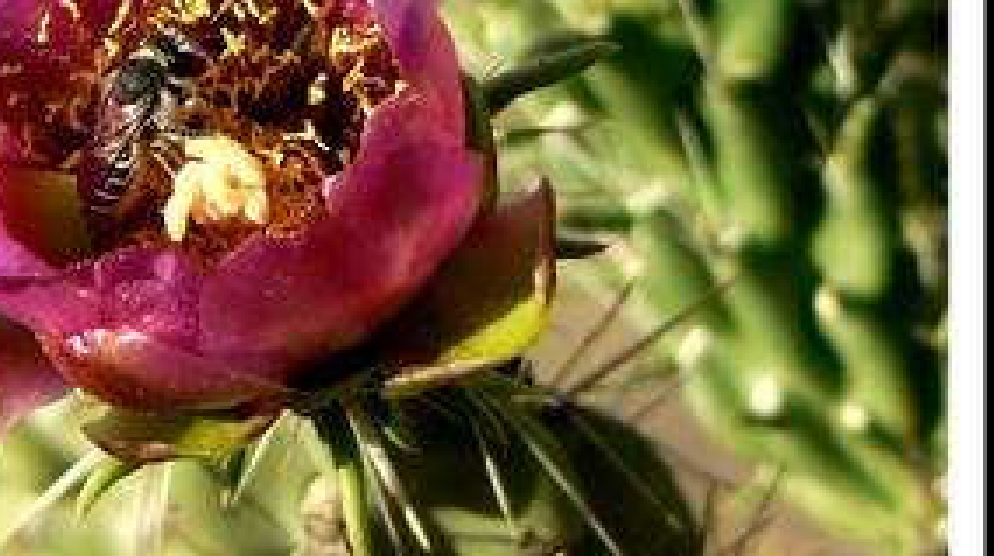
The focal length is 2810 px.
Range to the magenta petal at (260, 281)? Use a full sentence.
The estimated depth of the magenta petal at (260, 281) from the camera is 0.178 metres.
